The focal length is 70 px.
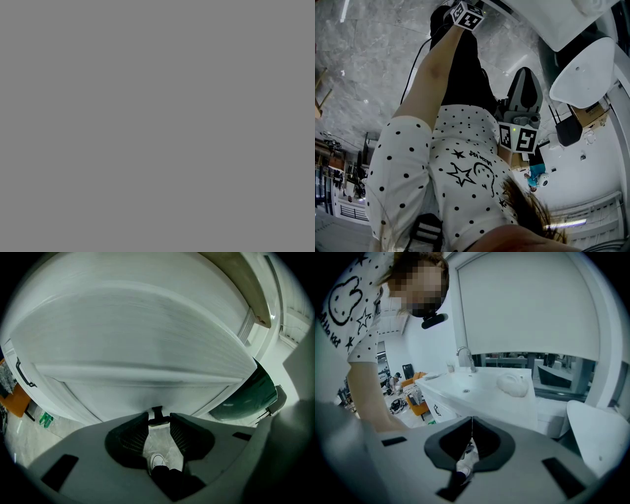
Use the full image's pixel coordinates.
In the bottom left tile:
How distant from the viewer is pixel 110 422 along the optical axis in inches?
2.32

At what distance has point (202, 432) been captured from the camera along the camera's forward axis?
45 millimetres

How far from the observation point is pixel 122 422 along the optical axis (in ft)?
0.21
